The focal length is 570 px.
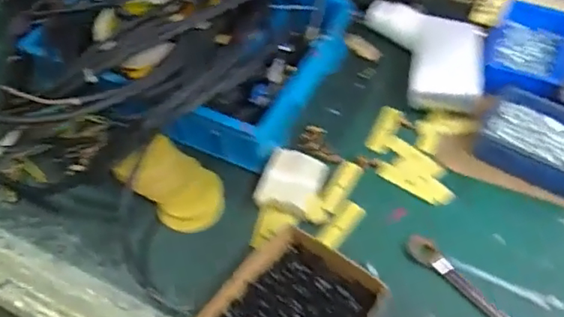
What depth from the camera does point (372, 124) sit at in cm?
77.9

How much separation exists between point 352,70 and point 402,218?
253mm

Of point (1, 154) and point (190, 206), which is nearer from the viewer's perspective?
point (190, 206)

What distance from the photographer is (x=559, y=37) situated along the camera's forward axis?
803 mm

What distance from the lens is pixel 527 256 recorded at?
630 millimetres

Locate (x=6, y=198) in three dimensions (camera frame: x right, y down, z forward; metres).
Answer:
(-0.350, 0.052, 0.727)

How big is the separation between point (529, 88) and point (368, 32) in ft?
0.808

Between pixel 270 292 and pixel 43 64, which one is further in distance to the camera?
pixel 43 64

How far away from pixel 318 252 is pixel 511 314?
8.32 inches

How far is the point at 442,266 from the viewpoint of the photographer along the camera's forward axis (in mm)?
616

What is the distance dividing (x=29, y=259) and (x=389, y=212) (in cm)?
42.6

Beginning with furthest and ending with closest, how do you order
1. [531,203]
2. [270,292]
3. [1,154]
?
[1,154], [531,203], [270,292]

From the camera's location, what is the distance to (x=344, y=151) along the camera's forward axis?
752 millimetres

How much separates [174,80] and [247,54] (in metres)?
0.102

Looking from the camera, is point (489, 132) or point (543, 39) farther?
point (543, 39)

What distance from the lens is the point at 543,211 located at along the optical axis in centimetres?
66.1

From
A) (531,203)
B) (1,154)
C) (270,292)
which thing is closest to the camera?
(270,292)

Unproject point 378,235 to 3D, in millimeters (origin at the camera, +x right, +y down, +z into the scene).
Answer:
(112, 90, 657)

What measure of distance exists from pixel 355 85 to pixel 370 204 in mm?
201

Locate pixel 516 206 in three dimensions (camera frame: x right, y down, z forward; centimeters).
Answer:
(27.7, 5.7, 66.8)

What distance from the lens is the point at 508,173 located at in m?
0.696

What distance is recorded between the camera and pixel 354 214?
675mm

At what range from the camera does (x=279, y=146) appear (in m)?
0.728
